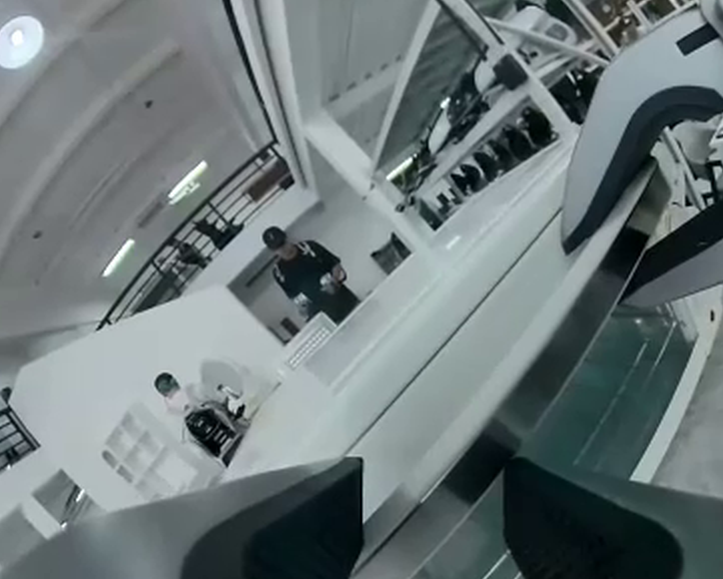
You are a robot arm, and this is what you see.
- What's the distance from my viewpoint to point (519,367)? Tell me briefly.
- Its depth is about 0.090m.
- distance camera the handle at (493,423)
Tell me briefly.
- Depth: 0.088m.
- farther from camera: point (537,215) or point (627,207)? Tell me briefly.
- Point (537,215) sits farther back.
